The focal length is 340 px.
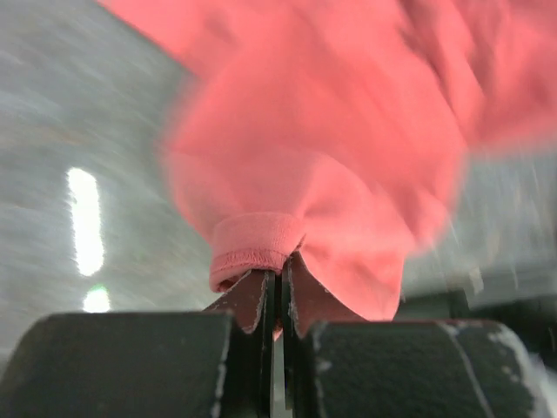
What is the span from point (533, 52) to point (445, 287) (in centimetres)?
28.4

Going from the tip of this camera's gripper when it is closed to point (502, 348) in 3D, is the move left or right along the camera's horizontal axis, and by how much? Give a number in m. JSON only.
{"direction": "right", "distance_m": 0.023}

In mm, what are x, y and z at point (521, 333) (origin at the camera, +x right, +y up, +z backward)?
(308, -160, -437)

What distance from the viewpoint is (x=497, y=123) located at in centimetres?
38.8

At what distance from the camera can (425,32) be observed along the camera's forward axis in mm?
342

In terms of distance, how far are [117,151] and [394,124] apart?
271mm

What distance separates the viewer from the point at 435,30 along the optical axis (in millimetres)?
341

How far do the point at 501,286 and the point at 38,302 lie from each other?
1.753 ft

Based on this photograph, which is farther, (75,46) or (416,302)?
(416,302)

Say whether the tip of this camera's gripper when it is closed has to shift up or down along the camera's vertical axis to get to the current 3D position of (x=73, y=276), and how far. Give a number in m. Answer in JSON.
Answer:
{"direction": "down", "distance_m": 0.038}

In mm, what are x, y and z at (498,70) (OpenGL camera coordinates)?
(233, 151, -366)

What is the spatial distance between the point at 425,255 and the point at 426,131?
5.83 inches

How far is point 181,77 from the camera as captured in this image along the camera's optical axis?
308 millimetres

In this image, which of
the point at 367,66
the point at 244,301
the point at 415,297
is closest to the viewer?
the point at 244,301

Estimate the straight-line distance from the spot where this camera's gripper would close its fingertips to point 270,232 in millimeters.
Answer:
21

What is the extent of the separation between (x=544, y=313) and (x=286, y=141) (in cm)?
46.3

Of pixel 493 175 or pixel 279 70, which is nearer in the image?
pixel 279 70

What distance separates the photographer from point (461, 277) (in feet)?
1.43

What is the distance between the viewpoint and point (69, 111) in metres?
0.28

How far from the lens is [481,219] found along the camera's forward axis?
441mm

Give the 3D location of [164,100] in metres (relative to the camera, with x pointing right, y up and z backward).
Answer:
(-0.107, 0.099, -0.305)

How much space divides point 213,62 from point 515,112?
0.34 m

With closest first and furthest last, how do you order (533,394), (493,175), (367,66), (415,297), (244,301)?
(533,394), (244,301), (367,66), (415,297), (493,175)

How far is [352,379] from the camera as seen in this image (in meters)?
0.03

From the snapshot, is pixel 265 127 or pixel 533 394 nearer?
pixel 533 394

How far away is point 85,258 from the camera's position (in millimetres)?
292

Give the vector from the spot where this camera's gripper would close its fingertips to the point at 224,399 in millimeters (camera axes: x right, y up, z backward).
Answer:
(-5, -2, 113)
